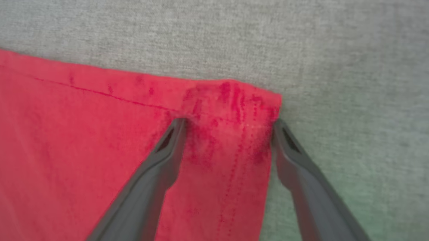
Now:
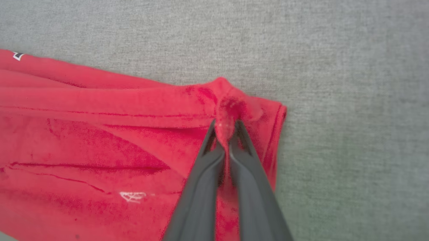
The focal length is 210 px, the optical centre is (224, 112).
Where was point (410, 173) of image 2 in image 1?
out of view
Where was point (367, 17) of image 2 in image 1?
[390, 189]
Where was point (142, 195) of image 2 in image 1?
out of view
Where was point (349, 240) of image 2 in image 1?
out of view
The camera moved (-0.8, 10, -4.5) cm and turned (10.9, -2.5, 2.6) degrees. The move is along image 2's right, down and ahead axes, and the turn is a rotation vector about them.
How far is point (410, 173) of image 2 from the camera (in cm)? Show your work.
Same point in image 1: out of view, so can't triangulate
Depth by eye ~ 10.4 cm
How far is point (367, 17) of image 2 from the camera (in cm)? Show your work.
Same point in image 1: (390, 189)
Lens distortion: too large to triangulate
Depth by eye ~ 12.1 cm
